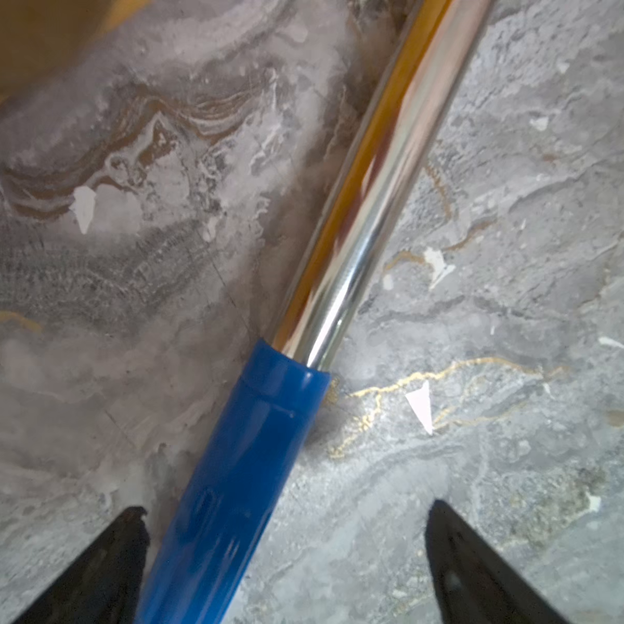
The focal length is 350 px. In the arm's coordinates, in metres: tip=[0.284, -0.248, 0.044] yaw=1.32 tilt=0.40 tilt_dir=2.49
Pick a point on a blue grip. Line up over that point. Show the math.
Blue grip: pixel (264, 423)
Where the gripper would land: (281, 500)
Gap right in the picture ≈ -0.005 m
Gap up in the picture ≈ 0.023 m
Picture right, in the arm's axes = (cos(yaw), sin(yaw)) = (cos(1.32), sin(1.32)) = (0.248, 0.969)
Picture up, in the arm's axes = (-sin(yaw), cos(yaw)) = (-0.969, 0.248)
Move = gap right · picture right + gap up · picture up = -0.005 · (0.248, 0.969) + 0.023 · (-0.969, 0.248) = (-0.024, 0.001) m
Target = tip + move = (0.284, -0.248) + (-0.024, 0.001) = (0.260, -0.247) m
Length of the move = √((-0.024)² + 0.001²) = 0.024 m
Lined up already (within 0.02 m)? 0.024 ≥ 0.02, so no
